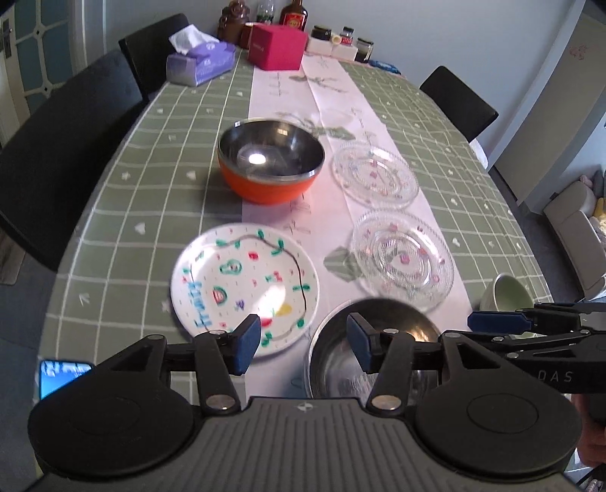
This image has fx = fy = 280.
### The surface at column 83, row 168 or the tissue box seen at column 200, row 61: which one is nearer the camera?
the surface at column 83, row 168

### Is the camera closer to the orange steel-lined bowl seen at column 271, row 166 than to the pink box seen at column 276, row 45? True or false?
true

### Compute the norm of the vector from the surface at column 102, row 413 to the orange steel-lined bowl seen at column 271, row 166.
about 13.3 in

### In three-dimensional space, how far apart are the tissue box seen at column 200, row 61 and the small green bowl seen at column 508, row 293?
about 28.2 in

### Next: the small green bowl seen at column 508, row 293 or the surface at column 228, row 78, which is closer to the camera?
the small green bowl seen at column 508, row 293

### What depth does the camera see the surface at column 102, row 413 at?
about 1.8 in

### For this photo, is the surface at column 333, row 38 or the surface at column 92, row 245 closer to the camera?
the surface at column 92, row 245

